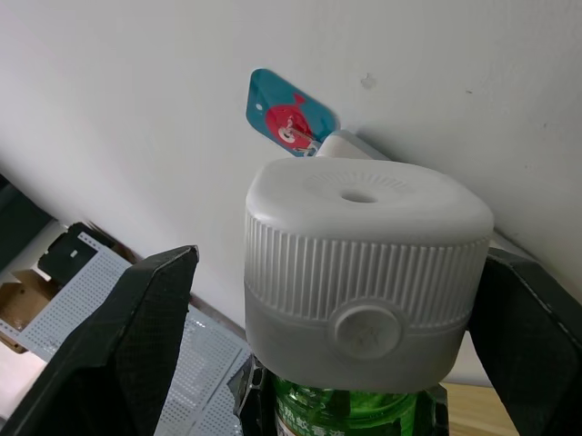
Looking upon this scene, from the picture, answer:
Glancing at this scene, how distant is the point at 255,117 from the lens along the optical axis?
0.25 metres

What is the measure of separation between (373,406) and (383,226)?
0.161 feet

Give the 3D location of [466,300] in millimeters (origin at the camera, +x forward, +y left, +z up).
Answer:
(75, -36, -17)

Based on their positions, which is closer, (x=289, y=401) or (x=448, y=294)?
(x=448, y=294)

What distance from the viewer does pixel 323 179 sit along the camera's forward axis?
0.09 meters

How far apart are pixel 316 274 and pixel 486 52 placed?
0.13 meters

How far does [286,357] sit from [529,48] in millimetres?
138

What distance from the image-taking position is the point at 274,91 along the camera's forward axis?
8.52 inches

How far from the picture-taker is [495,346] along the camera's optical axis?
0.08 metres

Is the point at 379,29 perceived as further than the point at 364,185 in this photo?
Yes

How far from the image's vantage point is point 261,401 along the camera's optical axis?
0.325 feet

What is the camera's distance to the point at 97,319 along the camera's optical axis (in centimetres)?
6.4

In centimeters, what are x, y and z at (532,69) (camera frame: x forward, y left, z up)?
(13.5, -9.2, 5.9)

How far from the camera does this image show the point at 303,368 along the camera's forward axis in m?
0.08

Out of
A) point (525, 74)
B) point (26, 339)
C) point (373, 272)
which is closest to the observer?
point (373, 272)

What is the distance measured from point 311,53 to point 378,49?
3.9 cm

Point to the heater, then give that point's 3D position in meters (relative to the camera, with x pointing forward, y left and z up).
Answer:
(364, 272), at (0.067, -0.013, -0.010)

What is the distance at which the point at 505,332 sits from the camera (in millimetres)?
77
